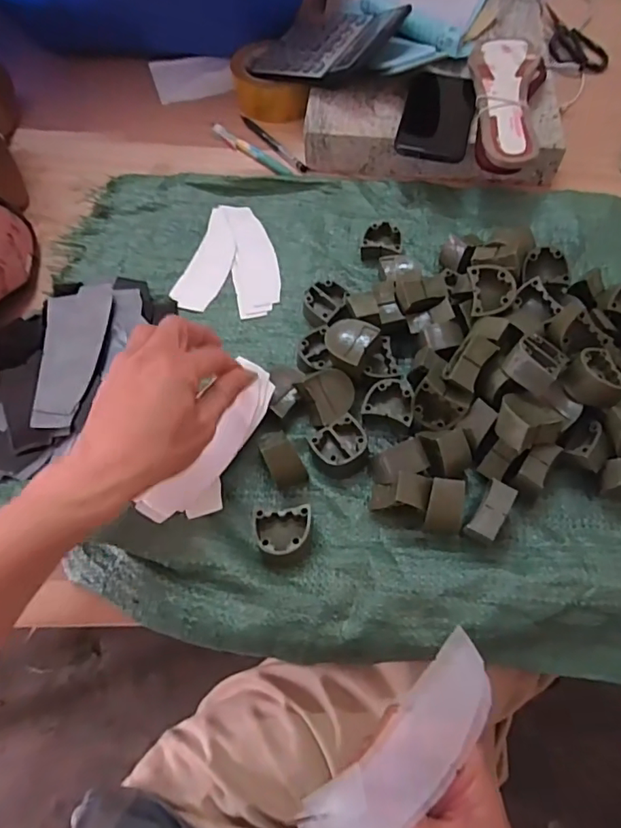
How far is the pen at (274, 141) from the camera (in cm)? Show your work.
Opposite edges: (241, 115), (306, 172)
Actual size across the line of sight ≈ 10.7 cm
Size in the image = √((306 - 241)² + (172 - 115)²) = 86 px
Focal length ≈ 510 px
Distance from the camera = focal length × actual size / size in the image = 510 × 10.7 / 86 = 63.5 cm
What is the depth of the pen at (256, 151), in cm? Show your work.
Opposite edges: (212, 126), (293, 175)
Actual size across the line of sight ≈ 11.5 cm
Size in the image = √((293 - 212)² + (175 - 126)²) = 95 px
Distance from the camera = focal length × actual size / size in the image = 510 × 11.5 / 95 = 61.7 cm
